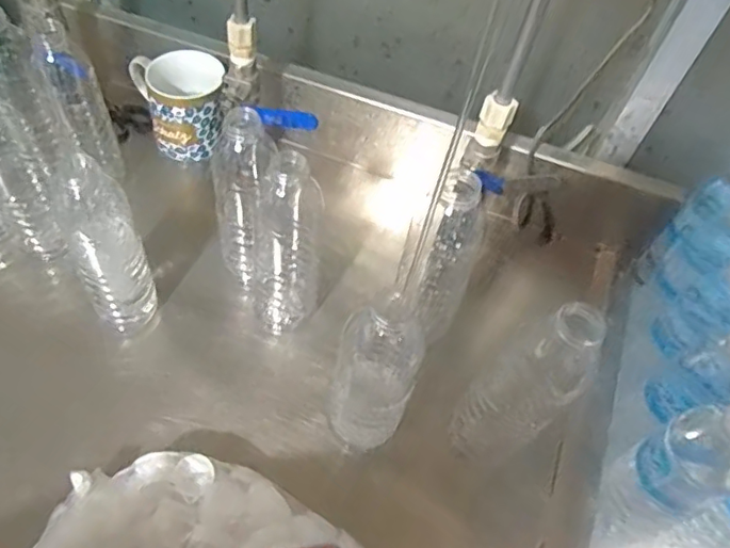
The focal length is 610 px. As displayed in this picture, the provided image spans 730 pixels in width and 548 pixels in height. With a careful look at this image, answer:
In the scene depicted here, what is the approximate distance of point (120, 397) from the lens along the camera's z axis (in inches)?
21.90

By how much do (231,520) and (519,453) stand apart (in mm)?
264

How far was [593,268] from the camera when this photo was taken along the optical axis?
70.3cm

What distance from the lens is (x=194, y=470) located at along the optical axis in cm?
47.9

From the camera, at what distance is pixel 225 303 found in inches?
24.71

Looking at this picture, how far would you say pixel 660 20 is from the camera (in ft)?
1.927

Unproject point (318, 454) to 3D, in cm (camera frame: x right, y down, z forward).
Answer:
(-4.6, 16.0, 55.6)

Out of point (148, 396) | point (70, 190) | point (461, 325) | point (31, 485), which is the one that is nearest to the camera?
point (70, 190)

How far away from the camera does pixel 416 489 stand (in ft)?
1.834

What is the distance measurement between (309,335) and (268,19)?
0.391m

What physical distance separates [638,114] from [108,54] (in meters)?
0.649

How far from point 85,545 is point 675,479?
0.424 meters

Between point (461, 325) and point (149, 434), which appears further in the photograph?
point (461, 325)

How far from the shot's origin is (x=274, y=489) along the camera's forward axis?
19.31 inches

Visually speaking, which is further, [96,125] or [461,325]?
[461,325]

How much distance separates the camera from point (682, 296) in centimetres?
55.5

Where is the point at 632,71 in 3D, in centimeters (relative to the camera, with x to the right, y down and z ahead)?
(25.6, -20.0, 63.0)

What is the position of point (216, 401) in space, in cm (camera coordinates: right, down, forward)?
(-14.3, 11.9, 57.1)

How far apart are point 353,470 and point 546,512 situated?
0.163 m

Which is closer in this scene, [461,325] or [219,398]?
[219,398]

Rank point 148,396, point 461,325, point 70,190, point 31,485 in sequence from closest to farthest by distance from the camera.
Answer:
1. point 70,190
2. point 31,485
3. point 148,396
4. point 461,325

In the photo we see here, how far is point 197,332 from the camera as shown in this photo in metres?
0.610

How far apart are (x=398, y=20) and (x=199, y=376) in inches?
17.60
